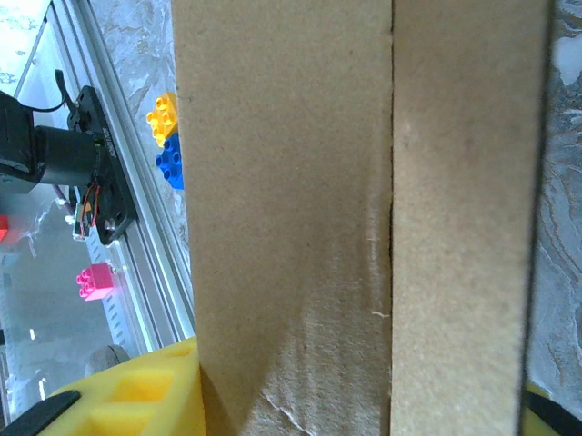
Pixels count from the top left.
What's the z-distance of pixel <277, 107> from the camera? Pixel <277, 107> appears at a camera distance of 6.1cm.
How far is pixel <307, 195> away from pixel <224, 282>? The vector from pixel <307, 195> to pixel <224, 282> has a length of 2.4cm.
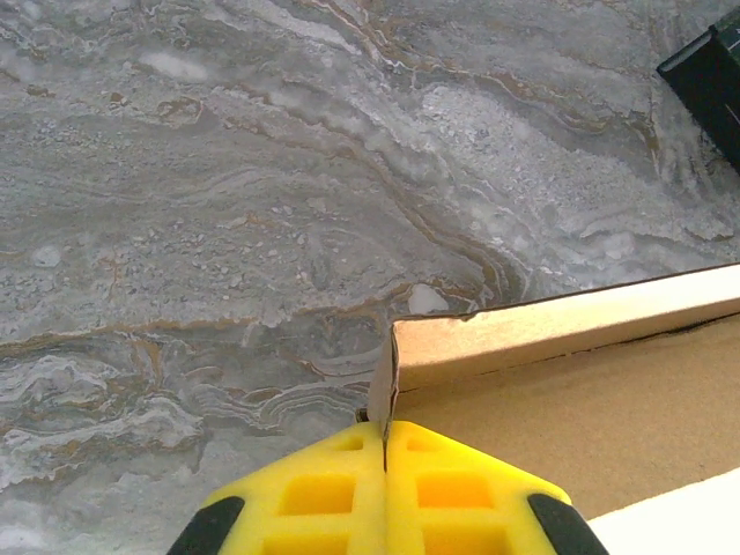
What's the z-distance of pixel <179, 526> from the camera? Pixel <179, 526> appears at a camera distance of 19.3cm.
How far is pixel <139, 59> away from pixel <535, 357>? The vector from pixel <139, 59> to pixel <535, 357> has a length of 24.0cm.
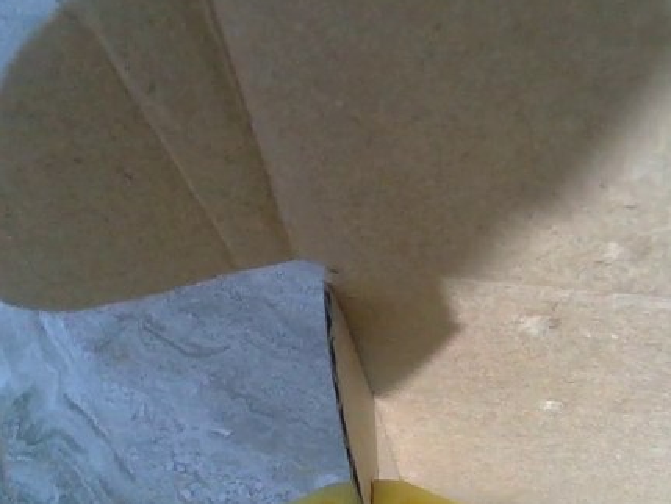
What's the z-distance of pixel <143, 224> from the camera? Pixel <143, 224> appears at a camera distance of 7.0cm.
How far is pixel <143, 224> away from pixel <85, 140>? The vector from pixel <143, 224> to pixel <85, 140> has a length of 1.1cm.
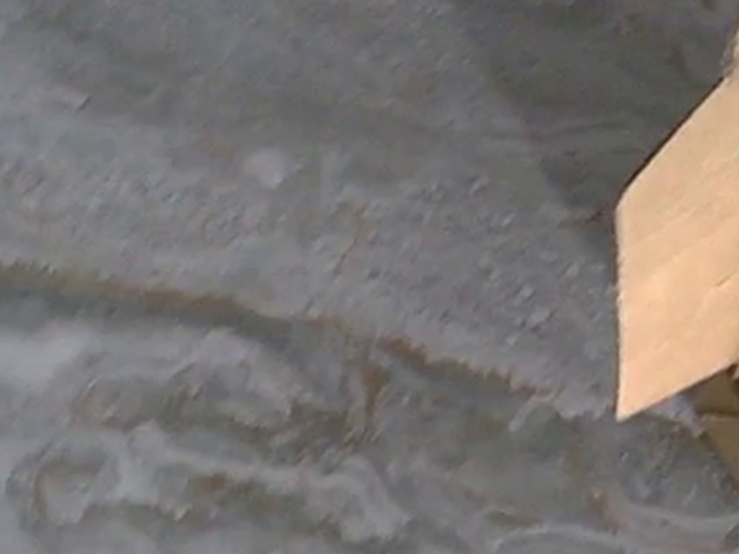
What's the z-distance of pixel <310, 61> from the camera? Pixel <310, 61> appears at a camera distance of 28.3cm.
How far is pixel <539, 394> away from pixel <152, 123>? The vector from pixel <539, 394> to pixel <152, 123> has a length of 12.6cm.
